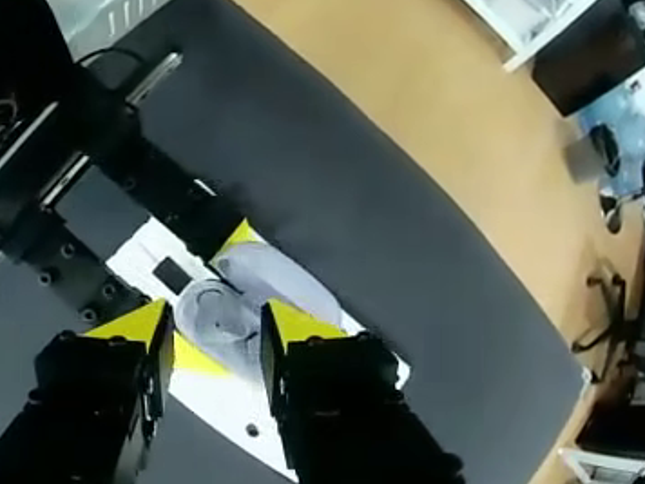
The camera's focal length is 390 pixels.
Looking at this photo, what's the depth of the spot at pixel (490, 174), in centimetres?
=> Approx. 148.5 cm
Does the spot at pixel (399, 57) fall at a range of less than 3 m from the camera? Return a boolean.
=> True
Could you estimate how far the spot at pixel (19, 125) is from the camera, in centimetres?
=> Approx. 9.0 cm
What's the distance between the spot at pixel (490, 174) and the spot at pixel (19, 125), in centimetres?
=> Approx. 162.4 cm
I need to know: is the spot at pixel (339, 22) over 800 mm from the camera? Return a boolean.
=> True
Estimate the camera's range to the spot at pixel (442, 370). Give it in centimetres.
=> Approx. 40.8 cm
